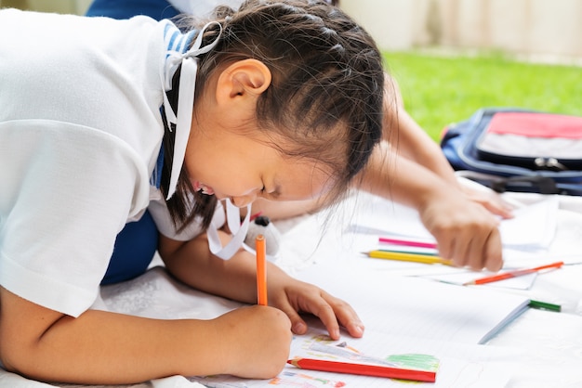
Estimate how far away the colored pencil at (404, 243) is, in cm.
213.5
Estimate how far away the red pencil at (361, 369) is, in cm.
169.8
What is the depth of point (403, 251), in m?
2.103
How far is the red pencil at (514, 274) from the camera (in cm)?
201.9
